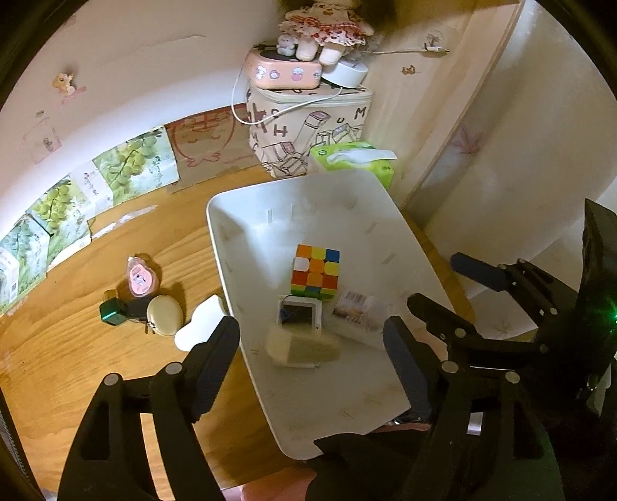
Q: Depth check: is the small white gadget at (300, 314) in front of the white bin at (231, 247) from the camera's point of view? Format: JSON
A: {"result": true}
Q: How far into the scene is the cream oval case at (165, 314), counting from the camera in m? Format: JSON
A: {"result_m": 0.249}
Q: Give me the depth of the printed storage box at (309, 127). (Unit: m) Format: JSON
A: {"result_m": 0.340}
